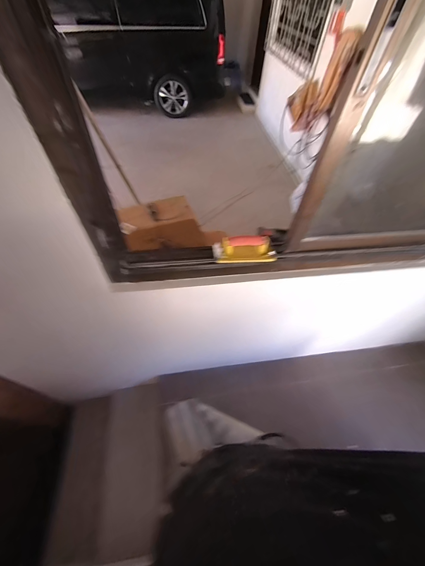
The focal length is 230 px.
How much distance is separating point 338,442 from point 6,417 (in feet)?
6.452

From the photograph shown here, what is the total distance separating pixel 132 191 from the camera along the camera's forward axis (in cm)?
243.7

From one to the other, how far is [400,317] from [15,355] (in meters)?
2.092

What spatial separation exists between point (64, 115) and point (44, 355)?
4.371ft

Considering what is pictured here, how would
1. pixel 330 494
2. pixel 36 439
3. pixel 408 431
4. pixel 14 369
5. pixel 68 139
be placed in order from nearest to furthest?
pixel 330 494 → pixel 68 139 → pixel 14 369 → pixel 408 431 → pixel 36 439

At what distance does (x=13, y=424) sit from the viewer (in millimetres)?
1389

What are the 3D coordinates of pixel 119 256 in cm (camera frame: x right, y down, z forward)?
(-27.0, -7.9, 67.7)

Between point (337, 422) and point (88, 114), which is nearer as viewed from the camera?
point (337, 422)

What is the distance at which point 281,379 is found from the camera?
1.601m

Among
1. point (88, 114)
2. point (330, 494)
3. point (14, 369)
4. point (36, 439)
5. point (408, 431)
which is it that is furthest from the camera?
point (88, 114)

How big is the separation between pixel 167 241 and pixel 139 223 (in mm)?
253

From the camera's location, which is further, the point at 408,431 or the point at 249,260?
the point at 408,431

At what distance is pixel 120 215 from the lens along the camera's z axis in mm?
1583

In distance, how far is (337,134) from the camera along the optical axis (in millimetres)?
508

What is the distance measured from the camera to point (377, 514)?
194mm

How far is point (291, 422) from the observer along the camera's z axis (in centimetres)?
152.2

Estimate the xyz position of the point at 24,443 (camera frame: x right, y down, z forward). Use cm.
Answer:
(-112.2, 95.5, 141.7)

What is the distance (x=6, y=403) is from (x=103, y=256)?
1.281 meters

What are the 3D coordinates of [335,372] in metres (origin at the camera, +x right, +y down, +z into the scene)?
(0.836, 0.605, 1.588)

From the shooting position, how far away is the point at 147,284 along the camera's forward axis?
76.5 centimetres

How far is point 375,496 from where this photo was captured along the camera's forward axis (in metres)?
0.204

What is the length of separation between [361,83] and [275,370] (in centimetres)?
154.1

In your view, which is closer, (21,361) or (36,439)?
(21,361)
